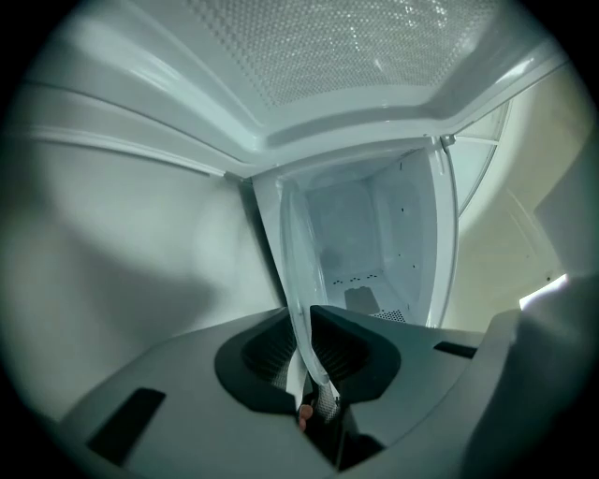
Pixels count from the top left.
The distance from the camera to the spot at pixel 322,161 comes out to 0.139 m.
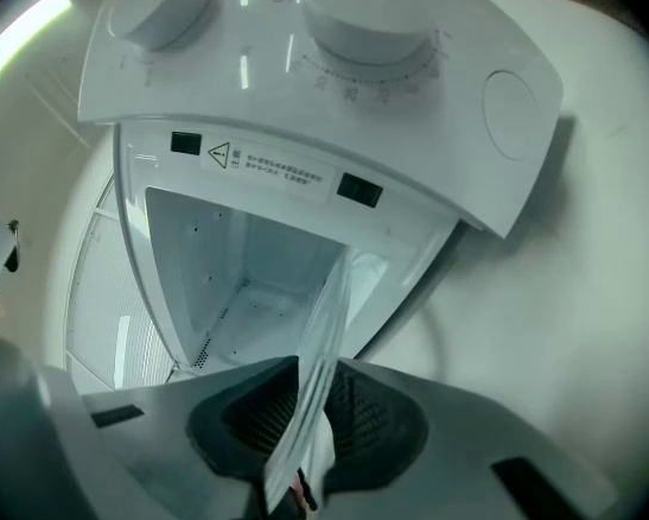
The distance from the camera to the spot at pixel 169,296 comes out to 0.140 m.
